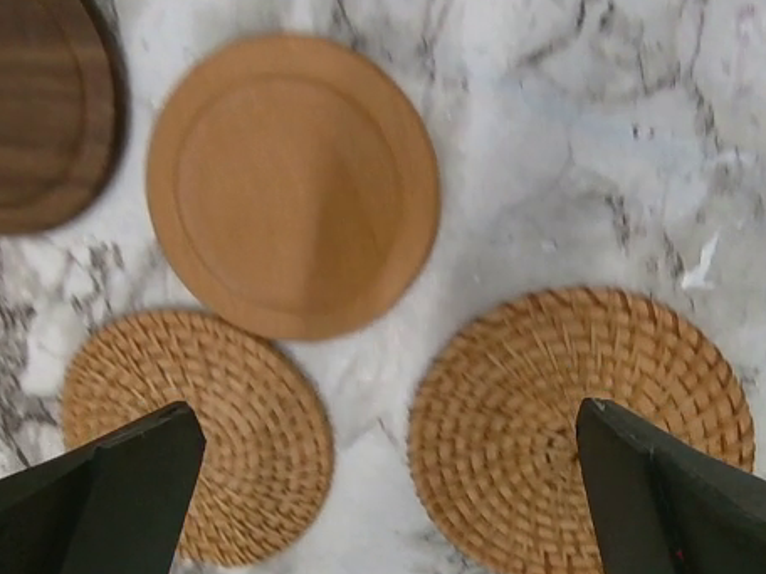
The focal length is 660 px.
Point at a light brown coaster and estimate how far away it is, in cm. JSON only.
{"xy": [296, 177], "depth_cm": 19.3}
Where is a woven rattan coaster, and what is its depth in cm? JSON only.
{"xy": [266, 475], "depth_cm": 22.9}
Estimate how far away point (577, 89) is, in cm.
18.1
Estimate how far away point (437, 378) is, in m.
0.21
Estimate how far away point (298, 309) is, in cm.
20.5
